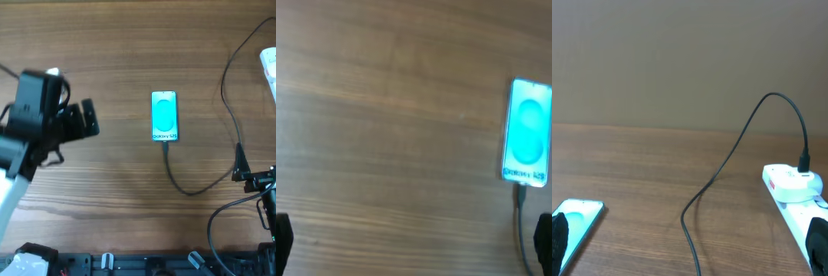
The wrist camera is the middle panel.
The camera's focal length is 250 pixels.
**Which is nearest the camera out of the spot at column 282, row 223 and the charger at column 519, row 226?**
spot at column 282, row 223

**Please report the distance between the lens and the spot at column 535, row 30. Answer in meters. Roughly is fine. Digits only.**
0.38

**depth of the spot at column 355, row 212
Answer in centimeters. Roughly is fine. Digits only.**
30

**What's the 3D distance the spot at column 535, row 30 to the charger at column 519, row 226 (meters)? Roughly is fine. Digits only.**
0.29

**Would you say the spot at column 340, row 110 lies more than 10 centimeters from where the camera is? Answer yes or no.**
Yes

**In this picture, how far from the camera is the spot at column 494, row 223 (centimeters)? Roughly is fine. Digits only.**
34

